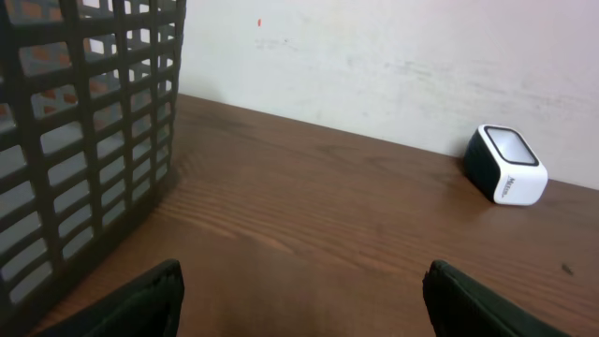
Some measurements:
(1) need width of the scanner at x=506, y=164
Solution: 5.5 inches
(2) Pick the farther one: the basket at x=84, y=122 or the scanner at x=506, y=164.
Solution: the scanner
